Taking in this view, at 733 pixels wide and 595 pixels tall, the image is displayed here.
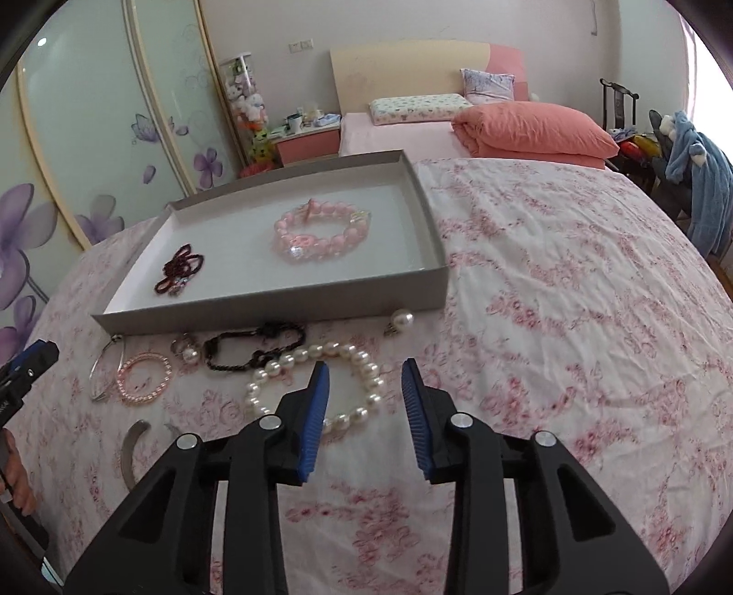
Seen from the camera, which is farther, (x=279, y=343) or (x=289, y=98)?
(x=289, y=98)

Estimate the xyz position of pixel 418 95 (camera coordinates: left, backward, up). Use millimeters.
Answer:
(-382, -1659, 1476)

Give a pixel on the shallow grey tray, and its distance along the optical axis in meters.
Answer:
(274,301), 0.164 meters

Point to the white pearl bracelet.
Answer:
[330,349]

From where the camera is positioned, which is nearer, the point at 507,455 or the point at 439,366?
the point at 507,455

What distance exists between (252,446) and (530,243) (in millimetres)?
235

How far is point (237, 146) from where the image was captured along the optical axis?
1898mm

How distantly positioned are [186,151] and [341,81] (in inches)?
46.06

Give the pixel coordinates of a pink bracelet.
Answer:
(320, 233)

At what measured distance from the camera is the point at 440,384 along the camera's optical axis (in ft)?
0.467

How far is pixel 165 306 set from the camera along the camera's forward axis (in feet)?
0.542

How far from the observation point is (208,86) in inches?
54.61

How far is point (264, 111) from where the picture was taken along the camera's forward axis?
167.9cm

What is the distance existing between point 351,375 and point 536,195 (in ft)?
0.889

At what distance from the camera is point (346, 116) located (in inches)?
67.51

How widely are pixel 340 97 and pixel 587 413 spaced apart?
220.1 centimetres

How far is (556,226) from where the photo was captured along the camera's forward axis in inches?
8.51

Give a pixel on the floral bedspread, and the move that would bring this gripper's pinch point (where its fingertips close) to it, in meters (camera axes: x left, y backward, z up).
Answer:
[572,284], offset (-0.153, -0.042, 0.046)

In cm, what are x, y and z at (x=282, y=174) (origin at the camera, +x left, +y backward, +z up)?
(10.0, -30.6, 14.7)

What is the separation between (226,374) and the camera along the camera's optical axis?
16.4cm

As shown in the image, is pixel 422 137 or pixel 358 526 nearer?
pixel 358 526
